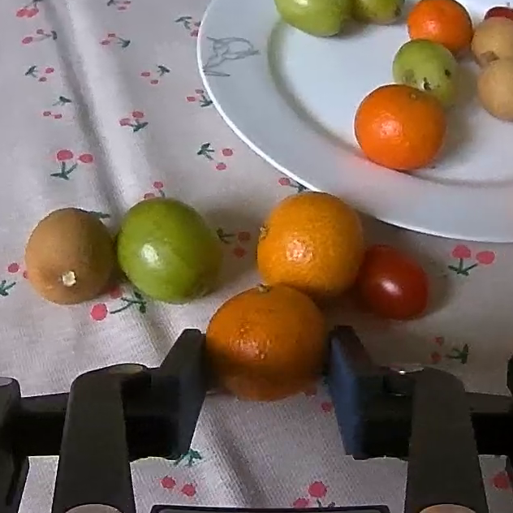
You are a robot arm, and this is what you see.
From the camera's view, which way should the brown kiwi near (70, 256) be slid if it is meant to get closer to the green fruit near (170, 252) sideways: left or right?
right
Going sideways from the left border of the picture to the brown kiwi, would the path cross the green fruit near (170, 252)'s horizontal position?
no
